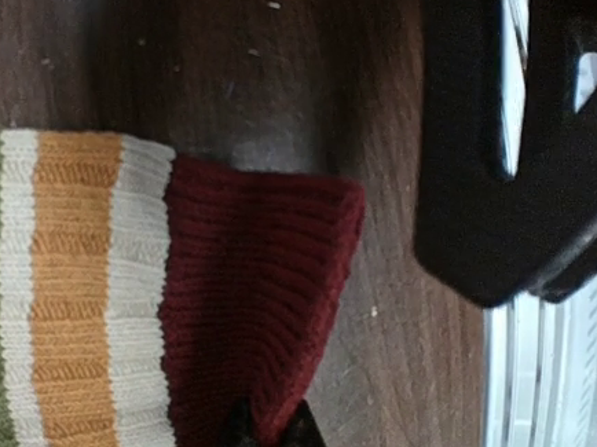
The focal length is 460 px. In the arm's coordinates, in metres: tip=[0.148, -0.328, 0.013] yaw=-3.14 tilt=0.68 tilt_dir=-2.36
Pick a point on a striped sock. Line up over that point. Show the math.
Striped sock: at (18, 304)
Where the gripper would land: (247, 404)
Error right in the image ≈ -0.050 m
Error up in the image ≈ 0.030 m
Image right, in the arm's axes = (cos(yaw), sin(yaw)) = (cos(-3.14), sin(-3.14)) = (-1.000, -0.002)
Image up, in the arm's axes = (-sin(yaw), cos(yaw)) = (0.002, -1.000)
Move = error right × image right + error up × image up = -0.050 × (-1.000, -0.002) + 0.030 × (0.002, -1.000) = (0.050, -0.030) m
Goal = tip + move = (0.148, -0.328) + (0.050, -0.030) = (0.198, -0.358) m
Length of the move = √(0.050² + (-0.030)²) = 0.058 m
Lined up already (within 0.02 m)? 0.058 ≥ 0.02, so no
